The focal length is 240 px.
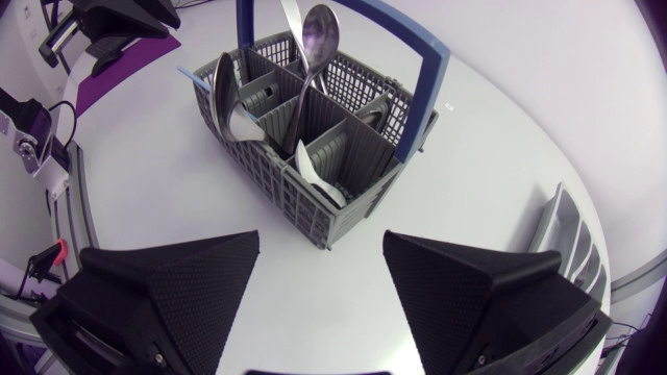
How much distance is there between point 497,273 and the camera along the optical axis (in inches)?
1.58

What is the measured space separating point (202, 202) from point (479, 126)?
492mm

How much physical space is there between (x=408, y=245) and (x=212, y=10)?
90.0cm

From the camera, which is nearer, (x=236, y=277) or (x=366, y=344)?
(x=236, y=277)

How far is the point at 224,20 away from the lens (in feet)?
1.814

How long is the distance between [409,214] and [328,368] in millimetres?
205

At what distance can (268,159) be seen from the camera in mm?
172

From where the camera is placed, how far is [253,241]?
0.102 metres

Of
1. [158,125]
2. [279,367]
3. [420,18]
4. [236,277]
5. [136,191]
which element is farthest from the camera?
[420,18]

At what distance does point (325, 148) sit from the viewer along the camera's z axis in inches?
7.84

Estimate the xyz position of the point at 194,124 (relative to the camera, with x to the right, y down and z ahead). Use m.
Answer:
(-0.204, -0.081, 0.328)

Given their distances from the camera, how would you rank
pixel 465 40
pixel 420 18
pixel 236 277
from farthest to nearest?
pixel 420 18 > pixel 465 40 > pixel 236 277

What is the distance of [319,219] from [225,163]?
0.189 m

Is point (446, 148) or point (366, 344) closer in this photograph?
point (366, 344)

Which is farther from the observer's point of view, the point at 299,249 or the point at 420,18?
the point at 420,18

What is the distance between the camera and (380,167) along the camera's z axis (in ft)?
0.659

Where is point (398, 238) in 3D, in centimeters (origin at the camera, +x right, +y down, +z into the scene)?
(3.1, 2.6, 9.2)

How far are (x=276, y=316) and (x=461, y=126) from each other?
16.51 inches

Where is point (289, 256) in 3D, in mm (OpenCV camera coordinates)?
(-37, 87, 243)

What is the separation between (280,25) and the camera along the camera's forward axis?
529 millimetres

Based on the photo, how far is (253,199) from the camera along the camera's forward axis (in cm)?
27.3

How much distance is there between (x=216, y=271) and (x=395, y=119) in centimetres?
23.5

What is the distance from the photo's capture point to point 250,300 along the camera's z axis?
214 mm
